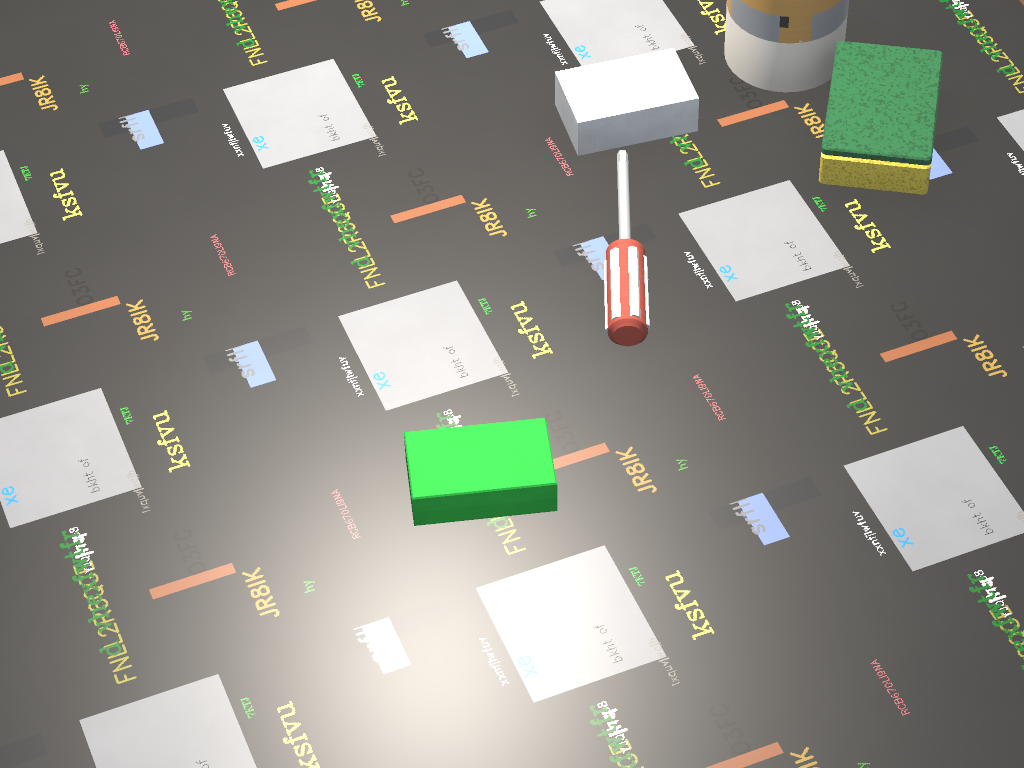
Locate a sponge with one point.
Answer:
(881, 117)

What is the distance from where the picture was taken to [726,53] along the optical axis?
5.470 feet

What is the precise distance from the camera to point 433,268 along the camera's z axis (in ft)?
5.087

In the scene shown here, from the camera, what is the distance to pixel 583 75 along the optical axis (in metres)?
1.622

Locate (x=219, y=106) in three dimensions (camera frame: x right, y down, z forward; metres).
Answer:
(-0.184, -0.175, 1.652)

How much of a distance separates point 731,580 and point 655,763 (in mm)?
124

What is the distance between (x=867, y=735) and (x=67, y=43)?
0.718 metres

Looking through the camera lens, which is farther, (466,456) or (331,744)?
(466,456)

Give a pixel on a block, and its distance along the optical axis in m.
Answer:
[626, 101], 1.605 m

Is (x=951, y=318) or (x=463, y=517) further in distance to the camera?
(x=951, y=318)

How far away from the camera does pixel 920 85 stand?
1.606 metres

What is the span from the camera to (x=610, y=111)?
159.9cm

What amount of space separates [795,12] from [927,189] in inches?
5.35

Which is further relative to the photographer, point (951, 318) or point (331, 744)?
point (951, 318)

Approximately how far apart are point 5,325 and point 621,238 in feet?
1.191

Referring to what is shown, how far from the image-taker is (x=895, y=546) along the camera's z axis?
1402 mm

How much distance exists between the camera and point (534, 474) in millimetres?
1410

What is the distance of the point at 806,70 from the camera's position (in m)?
1.639

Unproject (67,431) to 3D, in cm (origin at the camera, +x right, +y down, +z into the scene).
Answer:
(-24.9, 2.7, 146.9)
